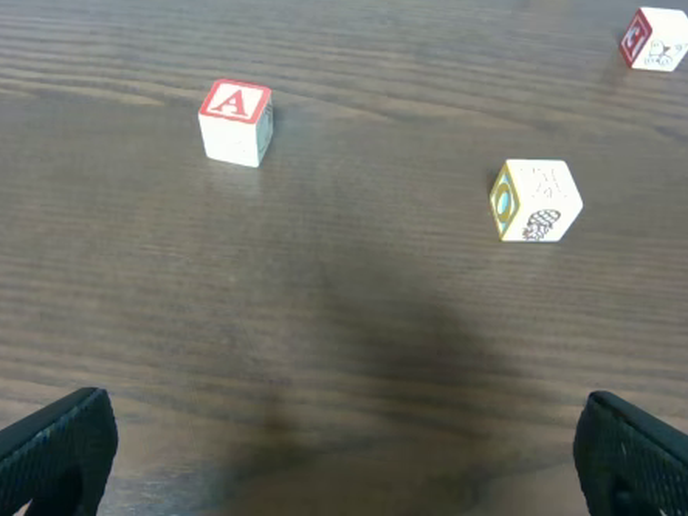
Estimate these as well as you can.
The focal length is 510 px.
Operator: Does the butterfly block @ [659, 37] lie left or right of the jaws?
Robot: right
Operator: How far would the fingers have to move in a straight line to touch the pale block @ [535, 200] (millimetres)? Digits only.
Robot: 170
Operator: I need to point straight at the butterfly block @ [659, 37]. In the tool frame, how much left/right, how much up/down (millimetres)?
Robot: right by 208, then up by 46
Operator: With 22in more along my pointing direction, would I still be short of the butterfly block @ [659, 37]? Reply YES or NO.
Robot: NO
